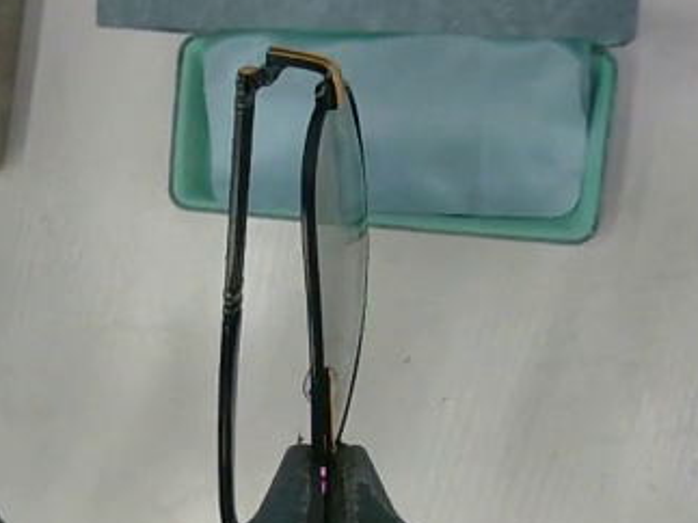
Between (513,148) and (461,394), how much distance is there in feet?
0.304

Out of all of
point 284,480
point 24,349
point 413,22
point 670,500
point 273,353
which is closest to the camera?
point 284,480

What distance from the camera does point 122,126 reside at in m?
0.353

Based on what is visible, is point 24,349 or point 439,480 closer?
point 439,480

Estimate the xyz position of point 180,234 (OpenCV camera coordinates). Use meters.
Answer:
(-0.069, -0.010, 0.347)

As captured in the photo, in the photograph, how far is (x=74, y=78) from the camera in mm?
359

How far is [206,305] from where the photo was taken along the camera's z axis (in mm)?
344

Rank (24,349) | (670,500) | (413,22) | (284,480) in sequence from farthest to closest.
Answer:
(24,349) → (670,500) → (413,22) → (284,480)

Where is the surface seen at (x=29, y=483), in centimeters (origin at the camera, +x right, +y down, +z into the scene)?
(-14.3, 9.8, 36.5)

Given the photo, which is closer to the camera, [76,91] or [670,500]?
[670,500]

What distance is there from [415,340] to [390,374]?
0.056 ft

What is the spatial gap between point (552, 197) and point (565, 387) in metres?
0.070

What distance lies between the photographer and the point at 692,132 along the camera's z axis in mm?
301

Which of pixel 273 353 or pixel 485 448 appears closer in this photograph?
pixel 485 448

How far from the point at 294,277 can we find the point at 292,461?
20.6 centimetres

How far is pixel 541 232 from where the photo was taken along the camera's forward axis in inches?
11.93

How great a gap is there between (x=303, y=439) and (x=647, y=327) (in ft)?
0.452

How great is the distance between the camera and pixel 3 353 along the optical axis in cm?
36.7

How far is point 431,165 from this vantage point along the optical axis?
317 mm

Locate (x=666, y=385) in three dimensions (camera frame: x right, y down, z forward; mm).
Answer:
(115, 45, 302)

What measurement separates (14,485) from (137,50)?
196 millimetres

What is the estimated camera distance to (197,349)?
1.133ft

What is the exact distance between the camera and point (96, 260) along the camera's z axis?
0.356 m
